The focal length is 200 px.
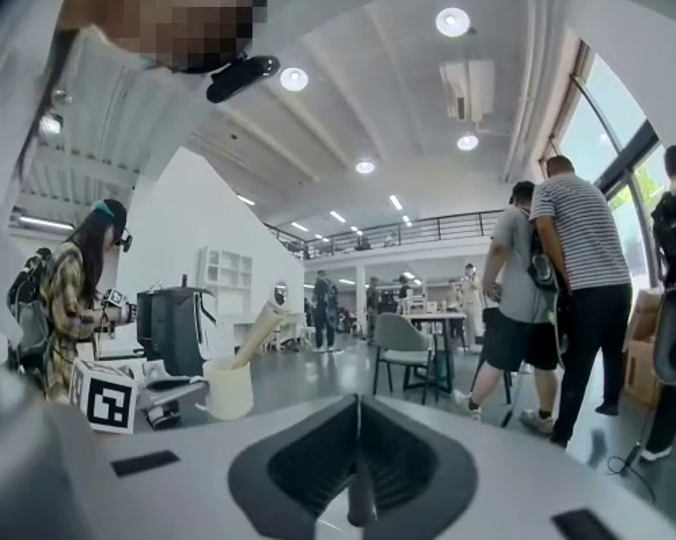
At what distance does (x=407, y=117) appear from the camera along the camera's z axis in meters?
5.235

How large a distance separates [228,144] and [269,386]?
23.923 feet

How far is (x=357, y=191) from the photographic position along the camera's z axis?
7622 millimetres

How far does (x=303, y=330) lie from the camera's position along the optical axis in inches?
195.94

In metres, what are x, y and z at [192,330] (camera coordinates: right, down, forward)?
(-1.628, 0.622, 1.993)

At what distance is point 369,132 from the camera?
577.9 cm

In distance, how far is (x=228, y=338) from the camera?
3.040 m

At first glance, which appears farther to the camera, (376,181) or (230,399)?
(376,181)

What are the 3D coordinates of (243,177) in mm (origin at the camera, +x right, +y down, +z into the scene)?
(-3646, -3584, 7419)

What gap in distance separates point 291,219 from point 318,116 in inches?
173.41

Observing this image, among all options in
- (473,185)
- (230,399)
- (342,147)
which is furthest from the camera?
(342,147)

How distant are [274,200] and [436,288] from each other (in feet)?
25.439

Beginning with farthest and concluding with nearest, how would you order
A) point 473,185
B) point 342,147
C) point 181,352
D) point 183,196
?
point 342,147
point 473,185
point 183,196
point 181,352

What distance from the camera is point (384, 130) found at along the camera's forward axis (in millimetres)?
5875

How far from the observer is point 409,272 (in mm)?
6882

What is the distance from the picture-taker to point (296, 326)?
4902 mm

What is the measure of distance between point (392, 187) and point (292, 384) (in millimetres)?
6916

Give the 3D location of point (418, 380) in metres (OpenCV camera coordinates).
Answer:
(0.875, 1.219, 1.941)

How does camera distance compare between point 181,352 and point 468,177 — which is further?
point 468,177

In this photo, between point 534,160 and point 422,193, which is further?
point 422,193

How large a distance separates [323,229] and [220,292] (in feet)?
19.480

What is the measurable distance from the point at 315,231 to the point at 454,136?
20.801 feet

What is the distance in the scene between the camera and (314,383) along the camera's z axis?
2146mm
